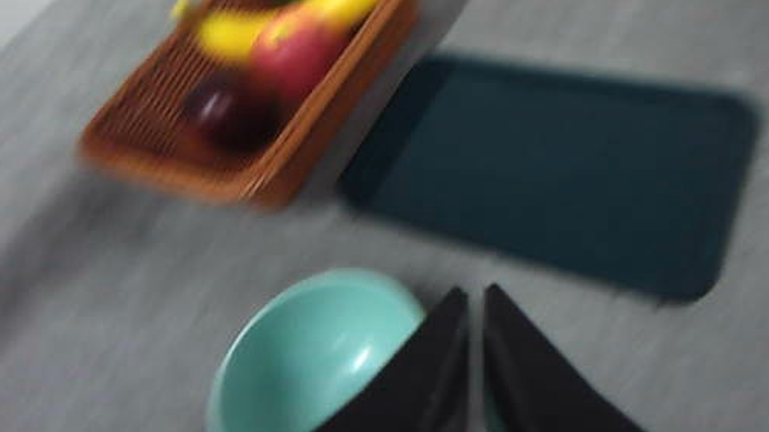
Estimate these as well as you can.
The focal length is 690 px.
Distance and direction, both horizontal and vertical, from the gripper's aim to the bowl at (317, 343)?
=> 3.6 in left and 7.4 in down
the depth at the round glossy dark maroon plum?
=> Approx. 20.8 in
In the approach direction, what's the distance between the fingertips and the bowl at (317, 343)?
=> Approx. 9.4 in
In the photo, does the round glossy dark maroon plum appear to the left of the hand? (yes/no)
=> Yes
